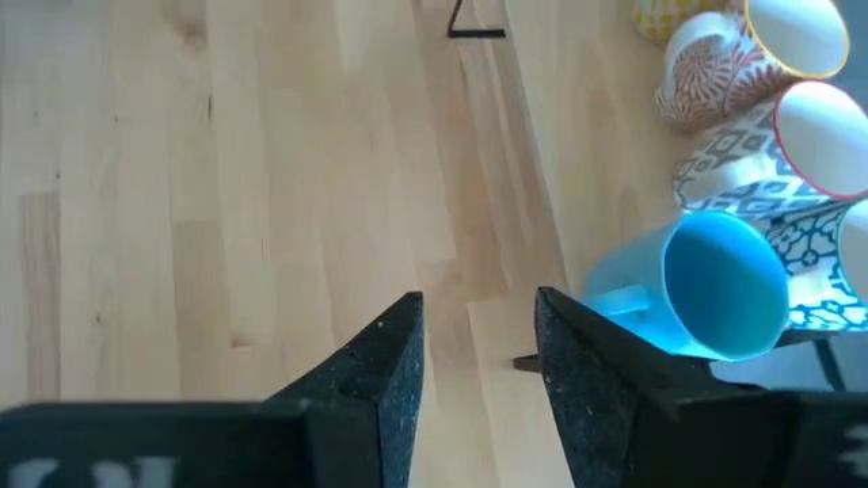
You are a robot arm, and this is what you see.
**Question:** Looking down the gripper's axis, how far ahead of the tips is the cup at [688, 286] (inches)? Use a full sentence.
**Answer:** The forward distance from the fingertips along the gripper's pointing direction to the cup at [688, 286] is 7.4 inches.

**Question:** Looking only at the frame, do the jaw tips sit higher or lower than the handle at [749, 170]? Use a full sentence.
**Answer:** The jaw tips are lower in the frame.

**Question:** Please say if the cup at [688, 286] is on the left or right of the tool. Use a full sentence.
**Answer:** To line up with the cup at [688, 286], the gripper must shift right.

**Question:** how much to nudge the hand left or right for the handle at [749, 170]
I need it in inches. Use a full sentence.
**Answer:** Seen from the wrist camera, the handle at [749, 170] is offset from the fingertips by 7.7 inches right.

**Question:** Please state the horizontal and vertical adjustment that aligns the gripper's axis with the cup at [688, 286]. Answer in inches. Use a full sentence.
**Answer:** It's 6.7 inches right and 3.3 inches down in the gripper's frame.

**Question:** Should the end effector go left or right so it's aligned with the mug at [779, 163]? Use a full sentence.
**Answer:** With the gripper as reference, the mug at [779, 163] sits to the right.

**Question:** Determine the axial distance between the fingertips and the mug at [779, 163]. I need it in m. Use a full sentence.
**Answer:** To be level with the mug at [779, 163], the gripper must still advance 0.182 metres.

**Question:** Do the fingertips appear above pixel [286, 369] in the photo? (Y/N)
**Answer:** Y.

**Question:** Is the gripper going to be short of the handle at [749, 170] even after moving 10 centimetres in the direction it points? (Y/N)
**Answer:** Y.

